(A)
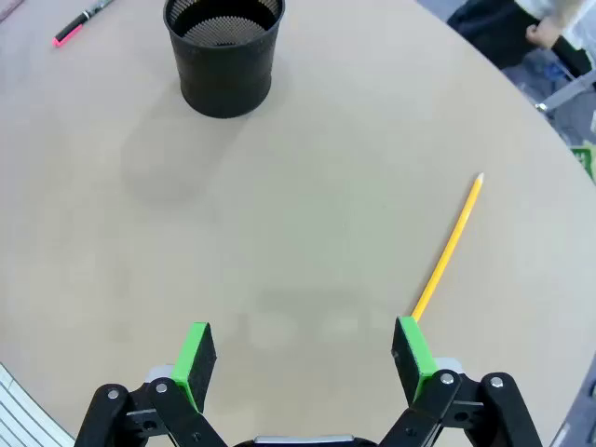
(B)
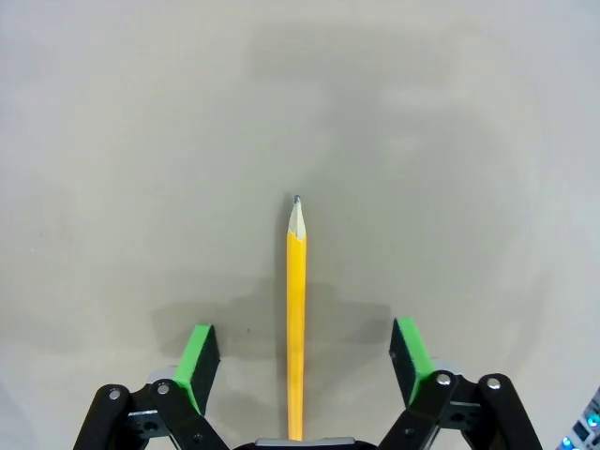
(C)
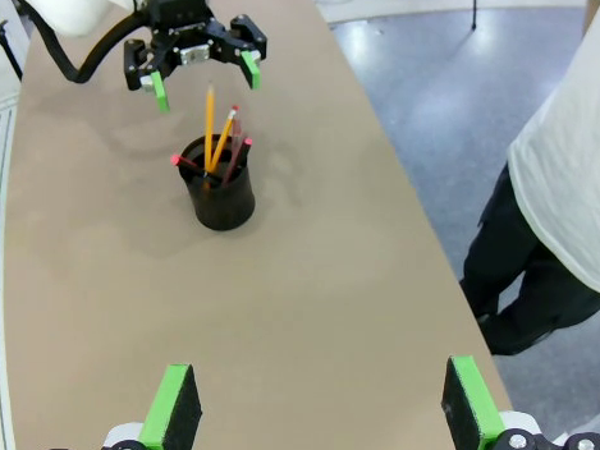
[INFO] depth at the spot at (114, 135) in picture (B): 12 centimeters
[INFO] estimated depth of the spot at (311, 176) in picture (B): 13 centimeters
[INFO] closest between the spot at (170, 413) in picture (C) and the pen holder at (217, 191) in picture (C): the spot at (170, 413) in picture (C)
